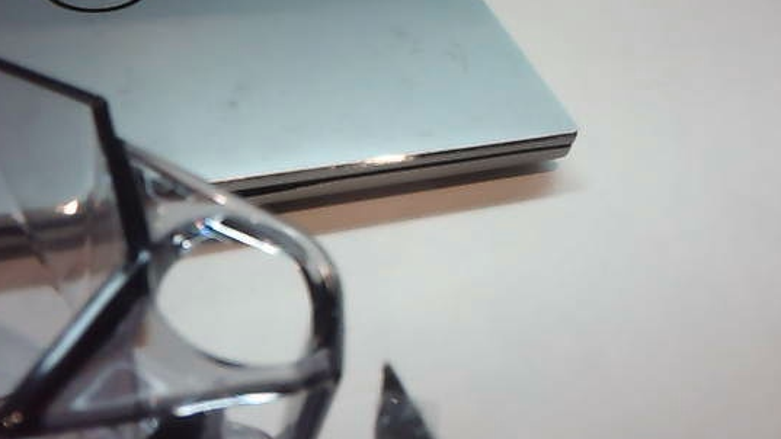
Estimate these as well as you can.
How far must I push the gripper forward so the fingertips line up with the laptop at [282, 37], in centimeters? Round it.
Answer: 17 cm
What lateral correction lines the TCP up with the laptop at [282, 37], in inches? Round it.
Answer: 1 in left
